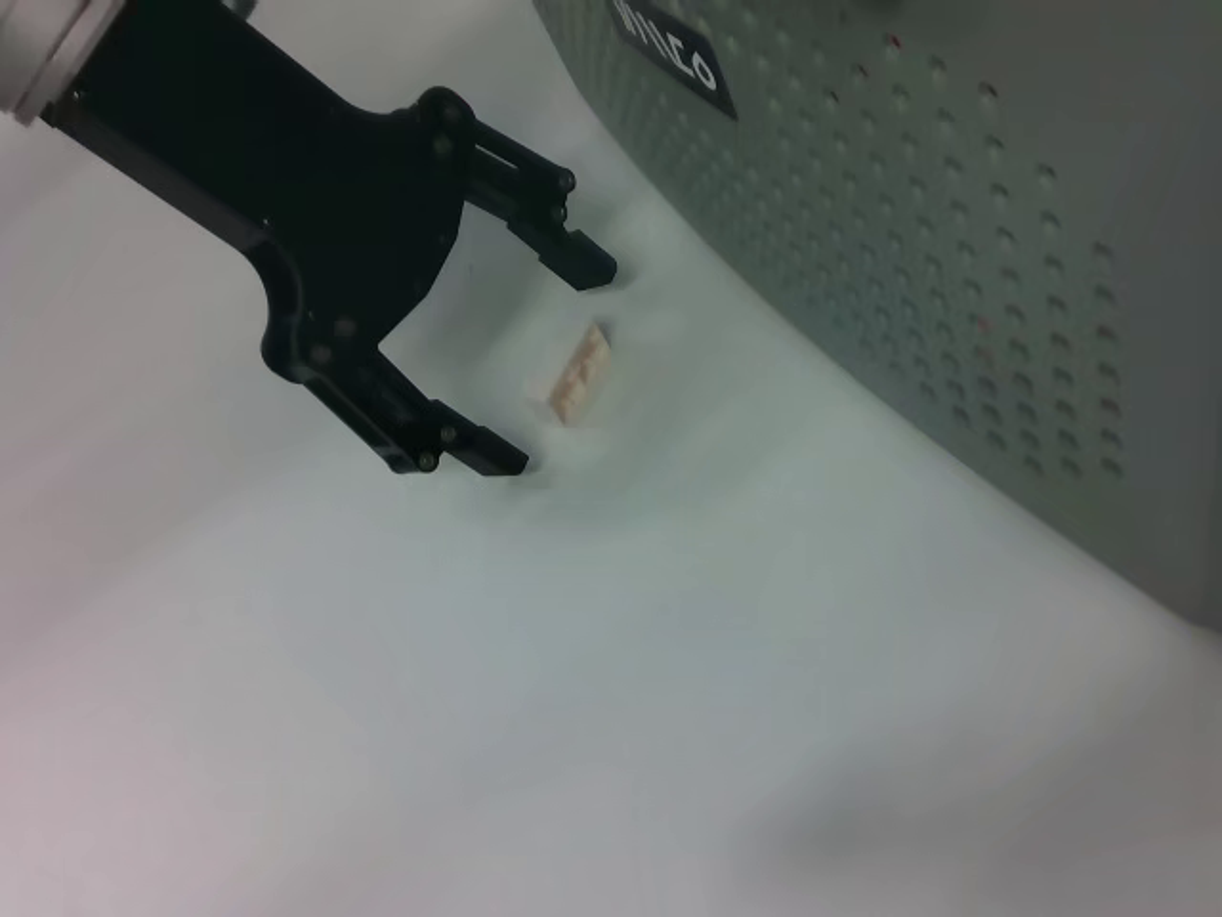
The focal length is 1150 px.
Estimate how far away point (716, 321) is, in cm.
35.2
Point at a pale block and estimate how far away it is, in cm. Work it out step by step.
Location: (577, 373)
Endpoints: (557, 416), (605, 333)
Span in the image = sqrt((605 - 557)^2 + (416 - 333)^2) = 96 px
True span: about 3.1 cm
Distance = focal length * true span / span in the image = 1150 * 3.1 / 96 = 37.1 cm
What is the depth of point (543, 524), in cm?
33.7
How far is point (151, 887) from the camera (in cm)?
32.1
